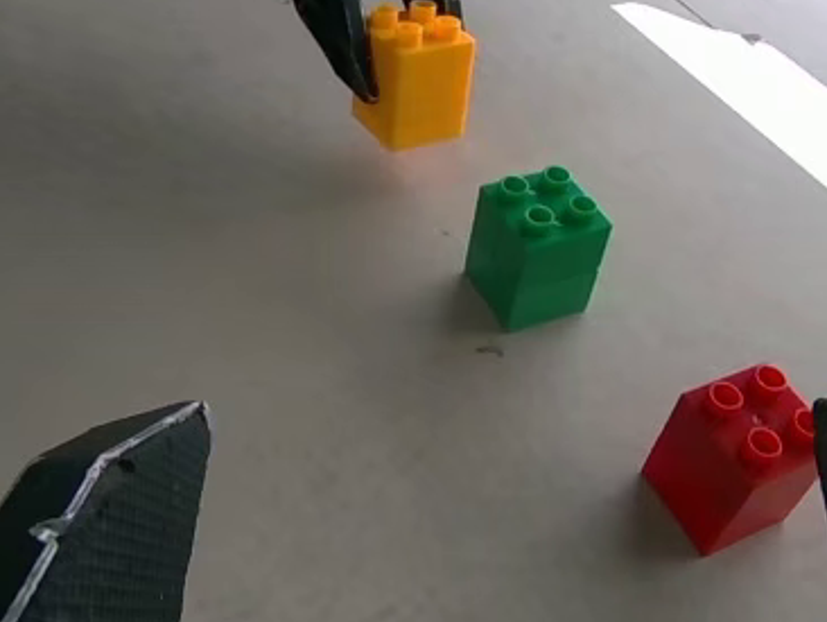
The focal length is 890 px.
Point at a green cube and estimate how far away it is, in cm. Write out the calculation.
Location: (538, 231)
Edge pixels: (518, 174), (557, 318)
Size in pixels = sqrt((557 - 518)^2 + (318 - 174)^2) = 149 px
Real size: about 4.7 cm
Depth = focal length * real size / size in pixels = 890 * 4.7 / 149 = 28.1 cm
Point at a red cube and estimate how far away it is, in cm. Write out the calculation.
Location: (730, 469)
Edge pixels: (668, 505), (803, 403)
Size in pixels = sqrt((803 - 668)^2 + (505 - 403)^2) = 169 px
Real size: about 4.5 cm
Depth = focal length * real size / size in pixels = 890 * 4.5 / 169 = 23.7 cm
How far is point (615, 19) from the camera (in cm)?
42.3
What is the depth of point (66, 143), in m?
0.316
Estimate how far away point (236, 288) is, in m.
0.280
